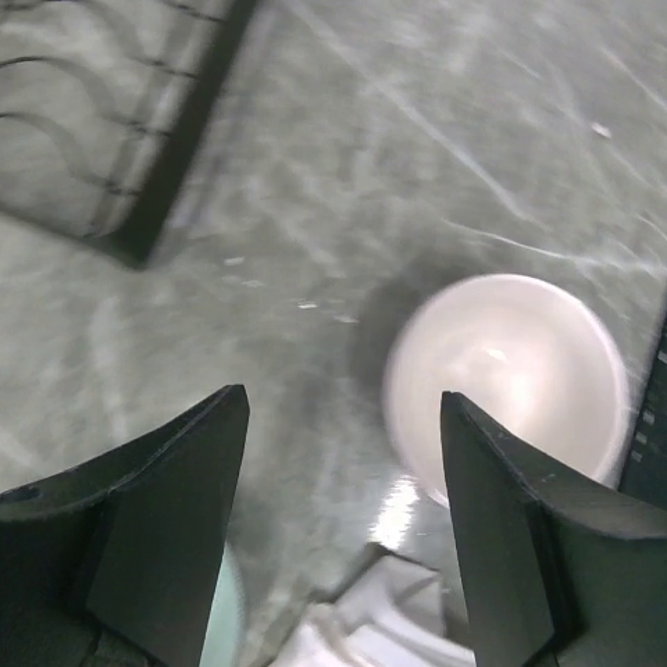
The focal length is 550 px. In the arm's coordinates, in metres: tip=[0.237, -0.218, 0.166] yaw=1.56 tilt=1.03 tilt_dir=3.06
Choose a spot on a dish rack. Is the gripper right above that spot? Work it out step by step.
Dish rack: pixel (68, 107)
Going straight down, the gripper lands at: (322, 407)
Offset right in the image ≈ -0.146 m
Offset up in the image ≈ 0.164 m
Image right, in the arm's axes = (cos(yaw), sin(yaw)) = (cos(1.56), sin(1.56)) = (0.011, 1.000)
Image up, in the arm's axes = (-sin(yaw), cos(yaw)) = (-1.000, 0.011)
Move = offset right × image right + offset up × image up = -0.146 × (0.011, 1.000) + 0.164 × (-1.000, 0.011) = (-0.166, -0.144) m
Target = tip + move = (0.237, -0.218) + (-0.166, -0.144) = (0.071, -0.362) m
Distance to move = √((-0.166)² + (-0.144)²) = 0.220 m
Lined up (within 0.02 m)? 0.220 ≥ 0.02, so no
